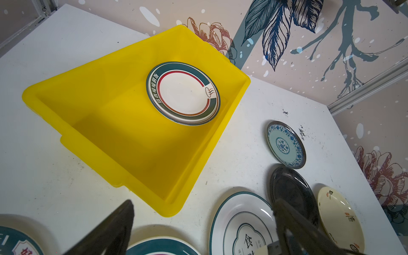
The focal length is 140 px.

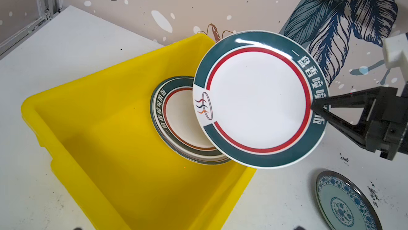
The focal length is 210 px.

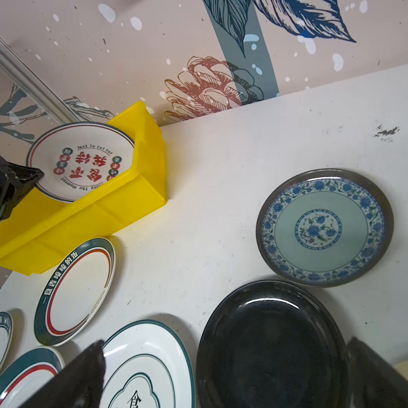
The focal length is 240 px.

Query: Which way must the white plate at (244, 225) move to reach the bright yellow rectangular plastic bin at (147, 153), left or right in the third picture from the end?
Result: left
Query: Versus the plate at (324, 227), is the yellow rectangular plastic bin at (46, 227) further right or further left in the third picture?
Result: left
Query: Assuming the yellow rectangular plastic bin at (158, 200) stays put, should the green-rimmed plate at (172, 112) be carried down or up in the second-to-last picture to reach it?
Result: down
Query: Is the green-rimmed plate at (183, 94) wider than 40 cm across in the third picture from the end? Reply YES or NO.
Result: NO
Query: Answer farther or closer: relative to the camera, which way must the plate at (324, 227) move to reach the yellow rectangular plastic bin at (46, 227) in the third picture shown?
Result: farther
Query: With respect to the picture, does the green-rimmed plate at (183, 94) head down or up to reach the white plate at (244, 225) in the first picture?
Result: down
